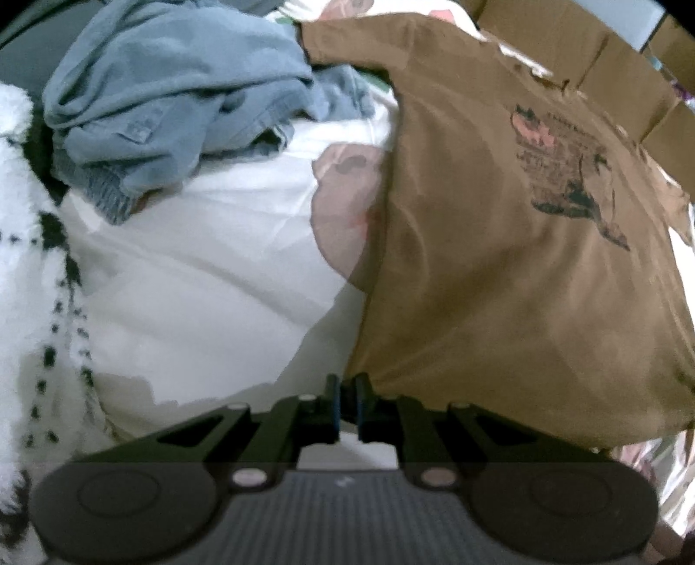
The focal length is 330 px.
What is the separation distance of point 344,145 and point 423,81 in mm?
164

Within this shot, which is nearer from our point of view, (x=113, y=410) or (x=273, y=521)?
(x=273, y=521)

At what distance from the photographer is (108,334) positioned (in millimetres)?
200

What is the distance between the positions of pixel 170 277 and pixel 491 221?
279 mm

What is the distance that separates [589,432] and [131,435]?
38.1 centimetres

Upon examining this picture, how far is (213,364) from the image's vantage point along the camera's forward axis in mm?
206

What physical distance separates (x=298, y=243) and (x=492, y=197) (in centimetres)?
19.2

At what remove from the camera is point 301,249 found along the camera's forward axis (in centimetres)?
24.4

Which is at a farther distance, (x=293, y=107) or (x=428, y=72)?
(x=428, y=72)

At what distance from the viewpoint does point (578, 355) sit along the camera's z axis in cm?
23.3

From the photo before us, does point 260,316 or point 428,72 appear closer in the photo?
point 260,316

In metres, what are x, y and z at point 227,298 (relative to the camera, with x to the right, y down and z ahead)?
(-0.083, -0.004, 0.223)

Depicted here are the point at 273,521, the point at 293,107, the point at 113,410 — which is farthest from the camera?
the point at 293,107

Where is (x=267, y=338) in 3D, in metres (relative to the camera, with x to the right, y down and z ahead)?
(-0.052, 0.024, 0.217)

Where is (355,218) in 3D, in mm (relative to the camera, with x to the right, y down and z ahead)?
(11, -71, 260)

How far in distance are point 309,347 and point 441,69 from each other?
0.41 metres

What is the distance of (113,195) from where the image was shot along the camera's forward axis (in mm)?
214

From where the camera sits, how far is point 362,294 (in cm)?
23.7

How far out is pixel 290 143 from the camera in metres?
0.27

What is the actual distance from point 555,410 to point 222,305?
0.28m

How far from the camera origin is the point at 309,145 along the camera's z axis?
0.928 ft

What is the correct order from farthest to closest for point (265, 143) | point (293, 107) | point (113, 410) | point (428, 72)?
point (428, 72) → point (265, 143) → point (293, 107) → point (113, 410)

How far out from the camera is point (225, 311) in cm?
21.9
